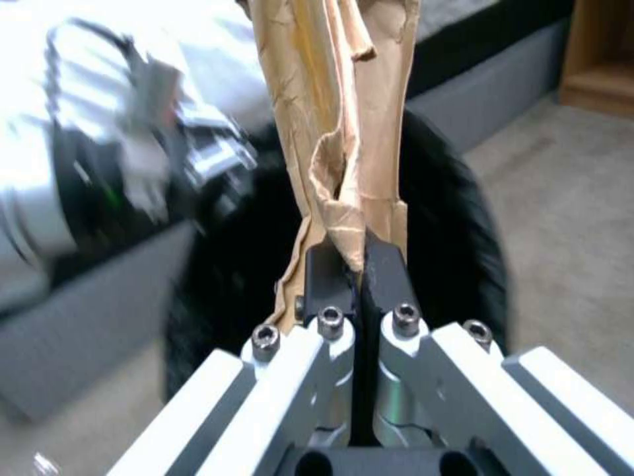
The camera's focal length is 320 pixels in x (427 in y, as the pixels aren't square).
Please determine whether the point at (480, 149) is closer to the camera than the point at (66, 365).
no

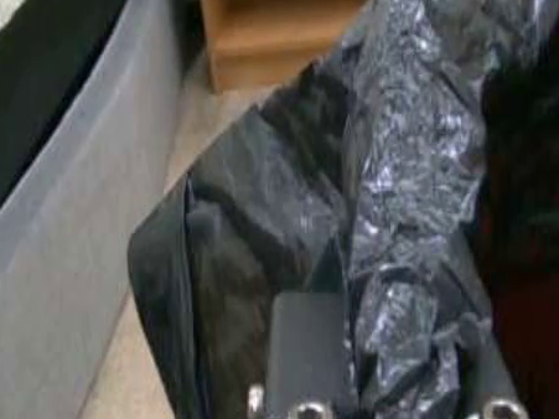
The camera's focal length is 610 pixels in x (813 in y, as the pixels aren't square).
Please determine whether the point at (212, 190) is closer to the camera than the point at (399, 374).
no

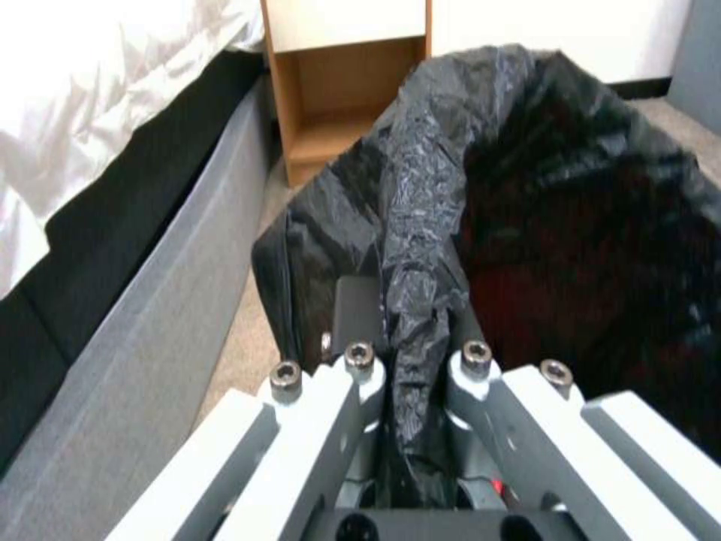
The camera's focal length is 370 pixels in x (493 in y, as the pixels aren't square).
Please determine whether the point at (209, 74) is closer to the camera than the point at (458, 127).
no

